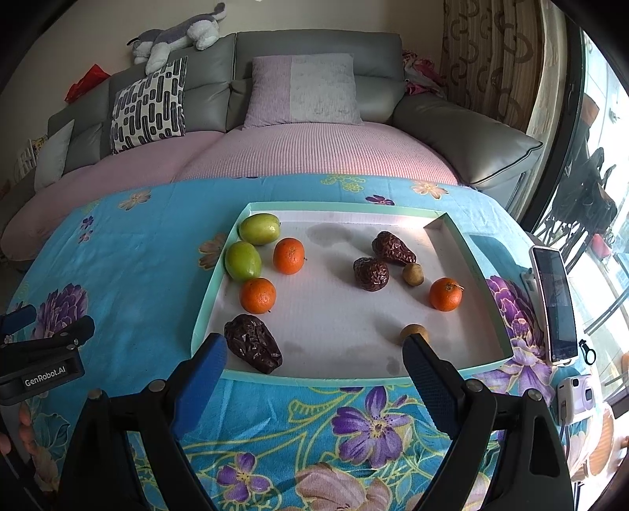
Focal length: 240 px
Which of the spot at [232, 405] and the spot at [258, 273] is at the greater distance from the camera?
the spot at [258, 273]
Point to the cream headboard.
not visible
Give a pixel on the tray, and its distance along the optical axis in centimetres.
[214, 287], 23 centimeters
